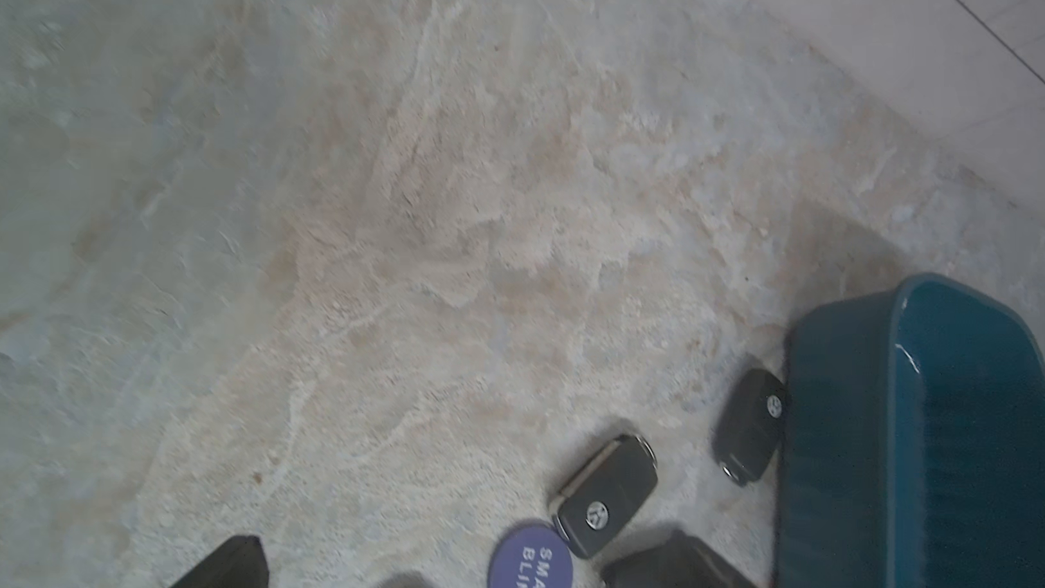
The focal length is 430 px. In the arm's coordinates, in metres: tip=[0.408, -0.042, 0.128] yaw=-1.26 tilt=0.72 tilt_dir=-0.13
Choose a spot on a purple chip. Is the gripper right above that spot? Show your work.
Purple chip: pixel (530, 562)
Where the gripper would land: (380, 463)
Offset right in the picture ~ 0.076 m
Offset up in the picture ~ -0.050 m
Picture right, in the arm's axes = (cos(yaw), sin(yaw)) = (cos(-1.26), sin(-1.26)) = (0.306, -0.952)
Picture up, in the arm's axes = (-sin(yaw), cos(yaw)) = (0.952, 0.306)
Move = offset right * picture right + offset up * picture up = 0.076 * (0.306, -0.952) + (-0.050) * (0.952, 0.306) = (-0.024, -0.088) m
New position = tip + move = (0.408, -0.042) + (-0.024, -0.088) = (0.384, -0.130) m
Distance to move = sqrt((-0.024)**2 + (-0.088)**2) = 0.091 m
Lined up (within 0.02 m)? 0.091 >= 0.02, so no
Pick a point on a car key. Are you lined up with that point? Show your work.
Car key: pixel (604, 495)
Where the gripper would land: (380, 463)
Offset right in the picture ~ 0.112 m
Offset up in the picture ~ -0.019 m
Picture right, in the arm's axes = (cos(yaw), sin(yaw)) = (cos(-1.26), sin(-1.26)) = (0.306, -0.952)
Picture up, in the arm's axes = (-sin(yaw), cos(yaw)) = (0.952, 0.306)
Move = offset right * picture right + offset up * picture up = 0.112 * (0.306, -0.952) + (-0.019) * (0.952, 0.306) = (0.016, -0.112) m
New position = tip + move = (0.408, -0.042) + (0.016, -0.112) = (0.424, -0.154) m
Distance to move = sqrt(0.016**2 + (-0.112)**2) = 0.113 m
Lined up (within 0.02 m)? 0.113 >= 0.02, so no
